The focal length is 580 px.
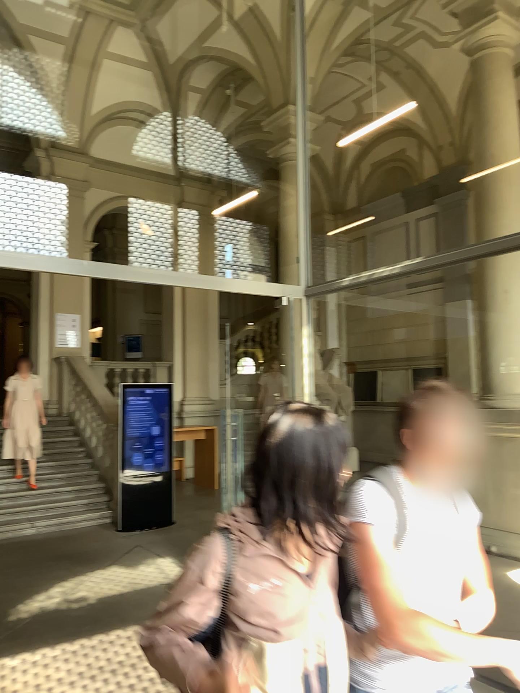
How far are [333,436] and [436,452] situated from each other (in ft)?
1.26

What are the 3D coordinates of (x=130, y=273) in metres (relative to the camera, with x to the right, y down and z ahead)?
(-0.69, -0.35, 3.09)

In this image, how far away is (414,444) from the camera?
157 cm

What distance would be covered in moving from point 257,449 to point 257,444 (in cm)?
1

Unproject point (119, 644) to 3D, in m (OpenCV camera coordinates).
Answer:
(-0.93, 2.03, 3.84)

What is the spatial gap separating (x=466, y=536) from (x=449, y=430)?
341mm

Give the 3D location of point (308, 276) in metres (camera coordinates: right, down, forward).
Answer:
(0.33, -0.41, 3.80)

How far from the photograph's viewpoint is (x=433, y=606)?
1.56m

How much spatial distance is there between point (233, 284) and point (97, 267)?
888 millimetres

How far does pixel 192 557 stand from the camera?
4.31 ft

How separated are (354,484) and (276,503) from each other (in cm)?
43

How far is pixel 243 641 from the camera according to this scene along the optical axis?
131 cm

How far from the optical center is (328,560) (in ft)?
4.42

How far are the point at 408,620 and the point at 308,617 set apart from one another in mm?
245

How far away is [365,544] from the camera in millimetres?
1372

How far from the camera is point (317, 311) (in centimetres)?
379

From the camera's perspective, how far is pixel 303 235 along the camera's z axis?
3.82 meters

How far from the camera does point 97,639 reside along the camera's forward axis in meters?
3.93
